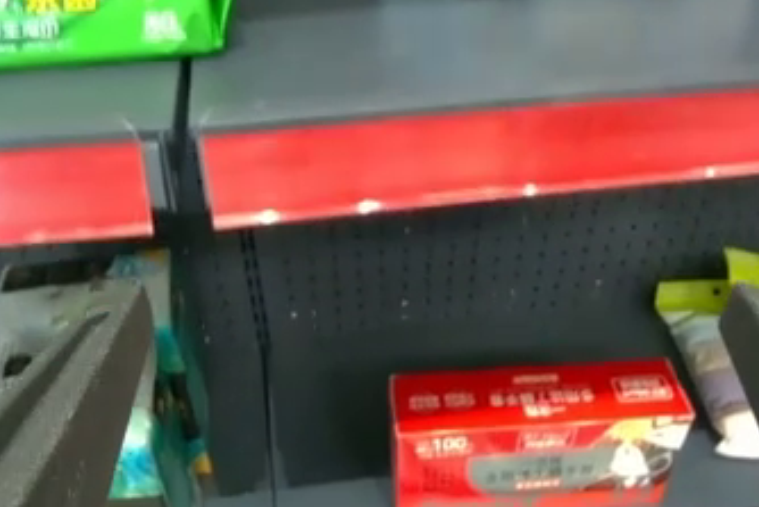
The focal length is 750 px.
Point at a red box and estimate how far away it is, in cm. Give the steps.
Location: (535, 439)
Edge pixels: (394, 449), (687, 433)
Apparent size = sqrt((687 - 394)**2 + (449 - 433)**2) = 293 px
True size ~ 23.6 cm
Distance from the camera = focal length * true size / apparent size = 750 * 23.6 / 293 = 60.4 cm
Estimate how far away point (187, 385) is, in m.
0.62
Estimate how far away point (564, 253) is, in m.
0.80
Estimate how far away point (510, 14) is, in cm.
41.6
